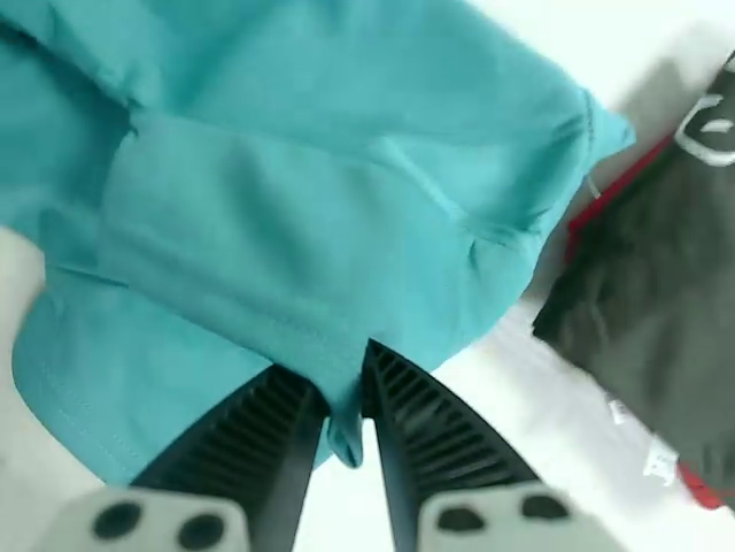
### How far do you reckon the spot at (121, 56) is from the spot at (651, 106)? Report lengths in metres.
approx 0.216 metres

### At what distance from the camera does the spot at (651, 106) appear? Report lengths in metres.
0.232 metres, roughly.

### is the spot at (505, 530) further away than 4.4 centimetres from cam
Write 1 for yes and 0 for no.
1

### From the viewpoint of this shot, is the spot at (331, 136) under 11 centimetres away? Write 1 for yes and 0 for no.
0

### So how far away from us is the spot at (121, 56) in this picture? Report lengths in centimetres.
Roughly 17.7 centimetres from the viewpoint.

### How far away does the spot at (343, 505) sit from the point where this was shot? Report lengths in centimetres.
I'd say 22.7 centimetres.

